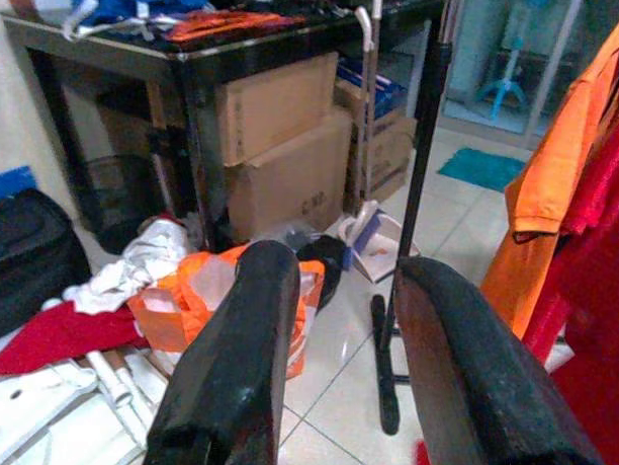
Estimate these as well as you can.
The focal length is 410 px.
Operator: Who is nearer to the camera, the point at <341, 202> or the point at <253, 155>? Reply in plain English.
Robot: Of the two, the point at <341, 202> and the point at <253, 155>, the one nearest the camera is the point at <253, 155>.
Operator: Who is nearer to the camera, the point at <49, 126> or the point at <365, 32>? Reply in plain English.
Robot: Of the two, the point at <49, 126> and the point at <365, 32>, the one nearest the camera is the point at <365, 32>.
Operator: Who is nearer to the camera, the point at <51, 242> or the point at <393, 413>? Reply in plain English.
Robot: Of the two, the point at <51, 242> and the point at <393, 413>, the one nearest the camera is the point at <393, 413>.
